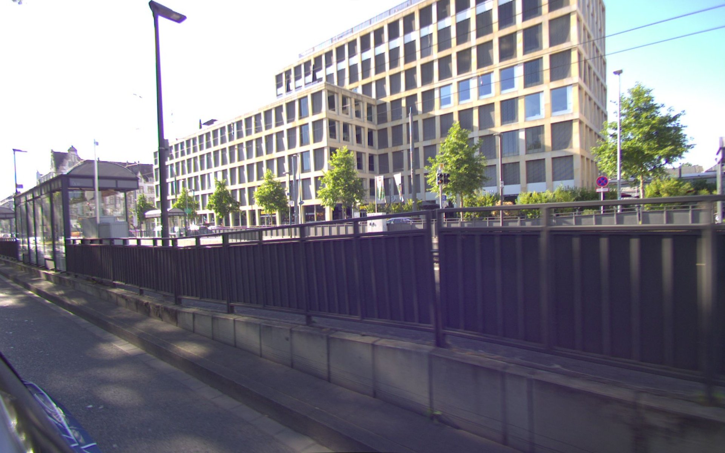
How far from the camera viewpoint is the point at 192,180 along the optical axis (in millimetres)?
75266

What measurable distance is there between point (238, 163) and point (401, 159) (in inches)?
1119

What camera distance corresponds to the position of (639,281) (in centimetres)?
189

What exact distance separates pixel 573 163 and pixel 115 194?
42373mm

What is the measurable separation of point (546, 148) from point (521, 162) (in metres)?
3.00

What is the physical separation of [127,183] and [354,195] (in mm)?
28516

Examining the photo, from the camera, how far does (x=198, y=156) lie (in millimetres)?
72939

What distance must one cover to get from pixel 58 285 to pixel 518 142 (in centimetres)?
4515

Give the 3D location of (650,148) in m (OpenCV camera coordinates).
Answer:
(16.80, -4.26, 21.54)

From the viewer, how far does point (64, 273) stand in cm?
1057

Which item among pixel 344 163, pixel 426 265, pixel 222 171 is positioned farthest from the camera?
pixel 222 171

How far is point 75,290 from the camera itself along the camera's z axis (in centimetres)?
864

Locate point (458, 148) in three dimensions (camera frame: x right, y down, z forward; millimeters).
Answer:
(8112, -5942, 29965)

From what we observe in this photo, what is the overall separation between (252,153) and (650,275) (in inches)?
2487

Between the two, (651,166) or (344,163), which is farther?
(344,163)

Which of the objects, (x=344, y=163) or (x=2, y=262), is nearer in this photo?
(x=2, y=262)

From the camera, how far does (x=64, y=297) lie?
312 inches

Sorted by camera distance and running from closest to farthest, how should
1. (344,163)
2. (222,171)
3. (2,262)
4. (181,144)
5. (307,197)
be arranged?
(2,262), (344,163), (307,197), (222,171), (181,144)

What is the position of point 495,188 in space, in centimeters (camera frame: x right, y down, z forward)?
(1702, -434, 4636)

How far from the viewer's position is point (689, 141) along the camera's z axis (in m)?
21.7

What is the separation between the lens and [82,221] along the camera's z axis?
8.69 metres

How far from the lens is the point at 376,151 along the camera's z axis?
58.1 m

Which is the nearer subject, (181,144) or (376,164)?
(376,164)
